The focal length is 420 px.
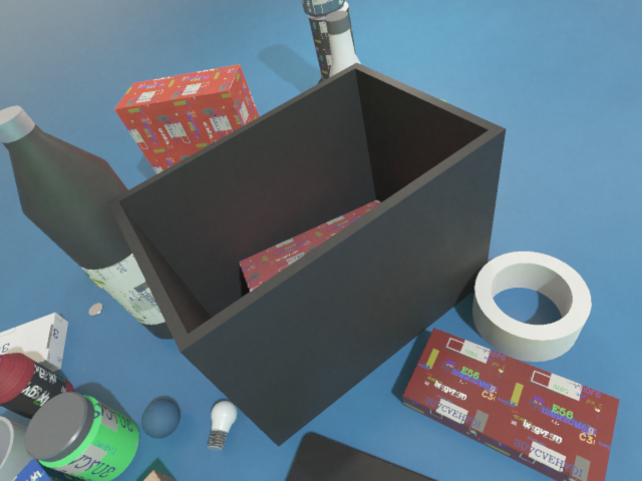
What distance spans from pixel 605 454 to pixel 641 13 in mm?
864

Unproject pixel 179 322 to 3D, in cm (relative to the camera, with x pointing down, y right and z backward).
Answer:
(5.6, -9.6, -28.3)

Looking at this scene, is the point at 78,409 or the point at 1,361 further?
the point at 1,361

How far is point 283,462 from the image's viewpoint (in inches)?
16.48

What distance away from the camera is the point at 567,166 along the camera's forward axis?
0.593m

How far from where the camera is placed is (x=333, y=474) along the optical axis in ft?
1.294

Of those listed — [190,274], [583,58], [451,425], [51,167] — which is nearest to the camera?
[51,167]

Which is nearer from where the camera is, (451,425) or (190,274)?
(451,425)

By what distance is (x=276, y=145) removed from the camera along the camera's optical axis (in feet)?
1.494

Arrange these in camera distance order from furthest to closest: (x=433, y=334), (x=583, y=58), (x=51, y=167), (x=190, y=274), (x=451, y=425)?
(x=583, y=58) → (x=190, y=274) → (x=433, y=334) → (x=451, y=425) → (x=51, y=167)

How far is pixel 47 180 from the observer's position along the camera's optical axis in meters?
0.364

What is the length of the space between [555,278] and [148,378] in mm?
485

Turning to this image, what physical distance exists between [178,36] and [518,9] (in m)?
0.944

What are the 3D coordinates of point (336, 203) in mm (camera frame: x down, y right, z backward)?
(-50, 21, -563)

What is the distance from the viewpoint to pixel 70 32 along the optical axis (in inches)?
60.36

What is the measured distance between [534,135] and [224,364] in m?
0.589

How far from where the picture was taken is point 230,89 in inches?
19.95

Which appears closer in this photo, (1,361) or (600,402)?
(600,402)

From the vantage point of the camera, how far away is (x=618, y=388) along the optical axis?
0.398m

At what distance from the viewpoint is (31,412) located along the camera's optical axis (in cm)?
48.0

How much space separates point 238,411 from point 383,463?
168mm

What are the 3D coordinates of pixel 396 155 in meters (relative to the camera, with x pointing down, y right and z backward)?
(-0.099, 0.089, -0.489)

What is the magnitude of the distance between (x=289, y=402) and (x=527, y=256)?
29.7 centimetres
